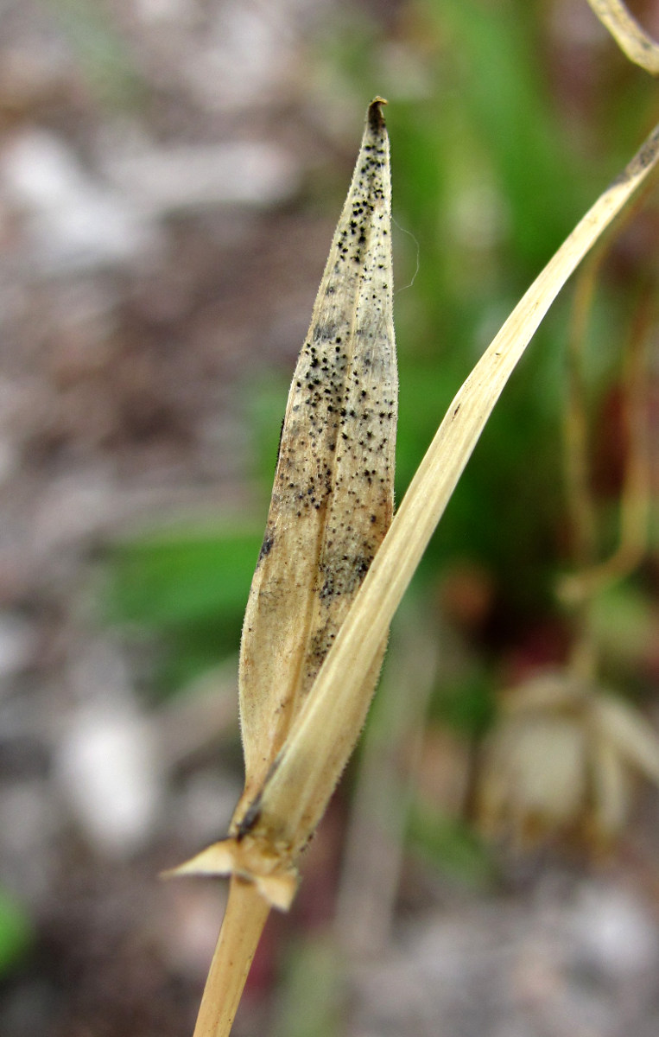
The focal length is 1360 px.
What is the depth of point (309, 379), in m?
0.07
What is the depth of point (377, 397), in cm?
7.0
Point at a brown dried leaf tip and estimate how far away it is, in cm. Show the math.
Location: (321, 520)
Opposite edges: (259, 887), (377, 98)
Apparent size = sqrt((377 - 259)^2 + (887 - 98)^2) = 798 px
Physical size ≈ 4.1 cm
Depth = focal length * physical size / apparent size = 1360 * 4.1 / 798 = 7.0 cm
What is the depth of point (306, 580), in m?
0.07
